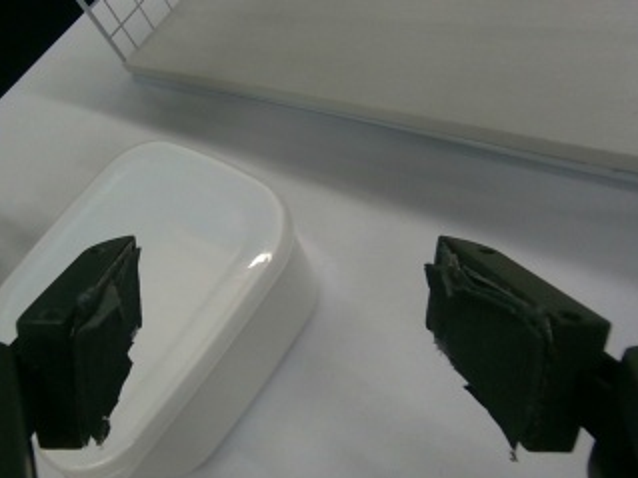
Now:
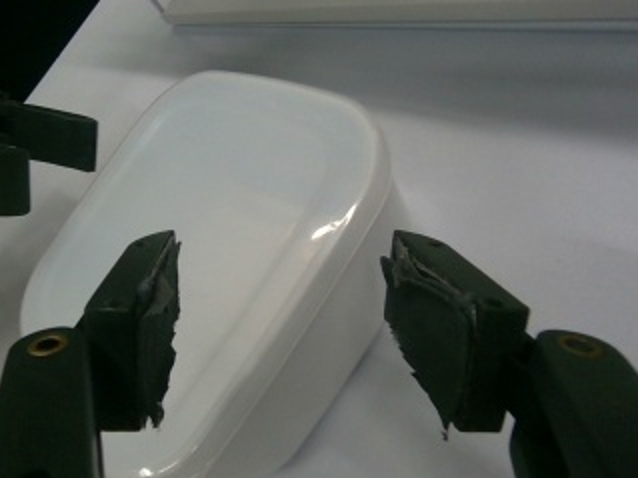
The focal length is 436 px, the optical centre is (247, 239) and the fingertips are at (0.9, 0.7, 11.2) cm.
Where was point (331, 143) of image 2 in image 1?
[251, 210]
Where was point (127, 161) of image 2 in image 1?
[90, 203]
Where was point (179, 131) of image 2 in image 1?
[135, 185]
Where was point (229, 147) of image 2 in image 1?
[174, 204]
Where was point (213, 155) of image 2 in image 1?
[161, 209]
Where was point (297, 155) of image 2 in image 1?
[226, 215]
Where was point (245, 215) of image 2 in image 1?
[187, 256]
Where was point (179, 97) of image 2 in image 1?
[135, 157]
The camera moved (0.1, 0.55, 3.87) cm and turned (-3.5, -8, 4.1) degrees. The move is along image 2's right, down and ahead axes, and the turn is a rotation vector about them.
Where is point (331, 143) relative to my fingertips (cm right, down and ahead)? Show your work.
Match in image 1: (251, 210)
Lens distortion: small
With the camera's turn undone = (251, 210) rotated by (3.5, 8, -4.1) degrees = (309, 180)
Shift in y = 180 − 143 = 37 px
Pixels from centre = 180 − 239 = -59 px
Depth = (focal length × move down − pixels from centre × move ahead) ÷ shift = (436 × 0.55 − (-59) × 3.87) ÷ 37 = (239.8 − (-228.33)) ÷ 37 = 468.13 ÷ 37 = 12.7 cm
Right of the camera = (x − centre x) × depth ÷ focal length = (331 − 247) × 12.7 ÷ 436 = 2.4 cm
Down from the camera = (y − centre y) × depth ÷ focal length = (143 − 239) × 12.7 ÷ 436 = -2.8 cm
Offset = (right, down, depth) − fingertips = (2.4, -2.8, 12.7) − (0.9, 0.7, 11.2) = (1.5, -3.5, 1.5) cm
Between the fingers? no
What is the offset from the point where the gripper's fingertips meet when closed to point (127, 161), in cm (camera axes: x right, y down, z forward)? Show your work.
Match in image 1: (90, 203)
Lens distortion: small
With the camera's turn undone = (90, 203) rotated by (3.5, 8, -4.1) degrees = (152, 187)
Shift in y = 187 − 161 = 26 px
Pixels from centre = 187 − 239 = -52 px
Depth = (focal length × move down − pixels from centre × move ahead) ÷ shift = (436 × 0.55 − (-52) × 3.87) ÷ 26 = (239.8 − (-201.24)) ÷ 26 = 441.04 ÷ 26 = 17.0 cm
Right of the camera = (x − centre x) × depth ÷ focal length = (127 − 247) × 17.0 ÷ 436 = -4.7 cm
Down from the camera = (y − centre y) × depth ÷ focal length = (161 − 239) × 17.0 ÷ 436 = -3.0 cm
Offset = (right, down, depth) − fingertips = (-4.7, -3.0, 17.0) − (0.9, 0.7, 11.2) = (-5.6, -3.7, 5.8) cm
Between the fingers? no
